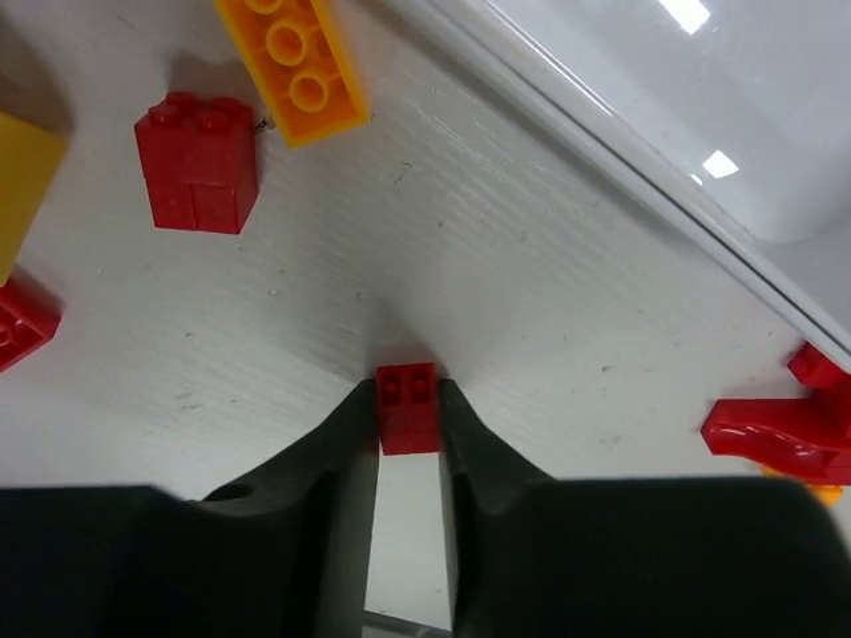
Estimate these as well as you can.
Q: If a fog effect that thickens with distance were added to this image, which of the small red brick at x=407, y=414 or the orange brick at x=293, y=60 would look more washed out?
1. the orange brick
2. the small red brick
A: 2.
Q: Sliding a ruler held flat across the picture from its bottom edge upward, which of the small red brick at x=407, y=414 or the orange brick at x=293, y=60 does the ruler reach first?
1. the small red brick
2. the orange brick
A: 1.
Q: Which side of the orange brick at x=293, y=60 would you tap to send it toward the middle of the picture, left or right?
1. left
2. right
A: 1.
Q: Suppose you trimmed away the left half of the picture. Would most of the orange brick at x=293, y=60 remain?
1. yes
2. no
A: 2.
